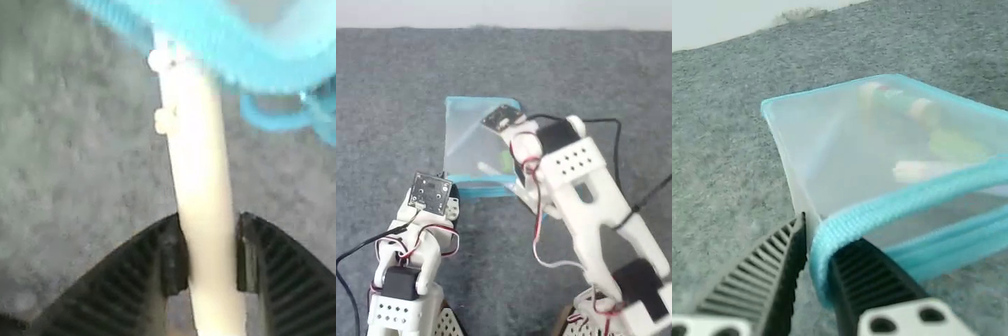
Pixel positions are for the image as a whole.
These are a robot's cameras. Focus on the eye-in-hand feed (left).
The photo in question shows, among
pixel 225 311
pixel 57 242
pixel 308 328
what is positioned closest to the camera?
pixel 308 328

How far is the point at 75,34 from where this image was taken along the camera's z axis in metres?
0.199

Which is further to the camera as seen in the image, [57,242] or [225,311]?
[57,242]

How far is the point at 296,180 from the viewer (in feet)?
0.700

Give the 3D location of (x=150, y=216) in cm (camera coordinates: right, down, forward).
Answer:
(-0.8, 2.2, 23.4)

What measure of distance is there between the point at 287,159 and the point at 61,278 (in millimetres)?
124

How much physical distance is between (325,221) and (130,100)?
100 mm

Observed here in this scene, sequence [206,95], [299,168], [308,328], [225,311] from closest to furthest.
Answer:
[308,328], [206,95], [225,311], [299,168]

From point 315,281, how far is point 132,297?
1.45 inches

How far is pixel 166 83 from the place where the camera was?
11.3 cm

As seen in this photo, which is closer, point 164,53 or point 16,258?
point 164,53

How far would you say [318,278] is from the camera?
0.104 metres

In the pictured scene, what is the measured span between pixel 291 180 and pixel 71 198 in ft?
0.317

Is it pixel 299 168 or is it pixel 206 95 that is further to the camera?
pixel 299 168

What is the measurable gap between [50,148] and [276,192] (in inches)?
3.84

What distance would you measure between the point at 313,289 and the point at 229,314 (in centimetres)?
3.7

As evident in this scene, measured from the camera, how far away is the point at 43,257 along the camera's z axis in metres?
0.254

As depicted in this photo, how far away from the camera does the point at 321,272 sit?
0.346ft

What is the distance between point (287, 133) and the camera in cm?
20.4

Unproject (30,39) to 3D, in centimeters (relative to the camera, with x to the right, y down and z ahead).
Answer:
(-5.1, -4.9, 20.3)

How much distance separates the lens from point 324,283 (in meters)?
0.102

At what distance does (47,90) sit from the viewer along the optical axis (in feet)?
0.694

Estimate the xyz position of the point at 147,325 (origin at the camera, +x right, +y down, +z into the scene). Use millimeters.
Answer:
(-4, 29, 97)
